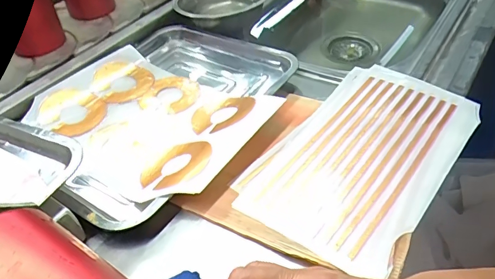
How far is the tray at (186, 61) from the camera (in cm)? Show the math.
Opposite edges: (74, 213), (247, 41)
True size ≈ 32.8 cm
Size in the image = √((247 − 74)² + (213 − 41)²) = 244 px
Focal length ≈ 400 px
Distance from the camera = focal length × true size ÷ size in the image = 400 × 32.8 ÷ 244 = 53.8 cm
